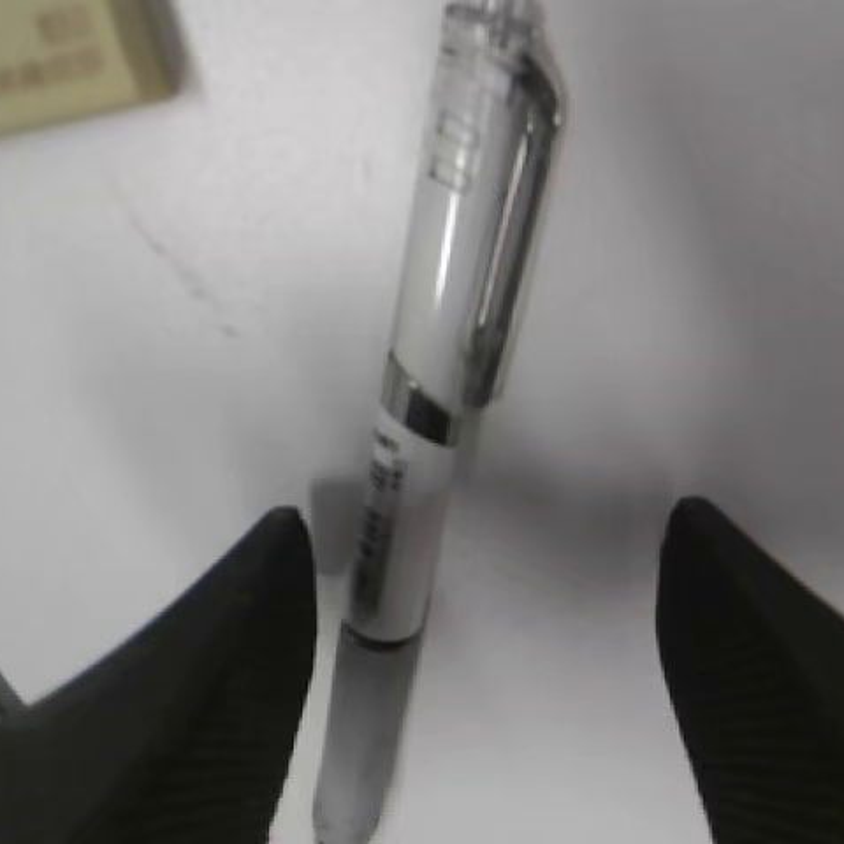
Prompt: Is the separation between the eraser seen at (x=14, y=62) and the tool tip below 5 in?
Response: Yes

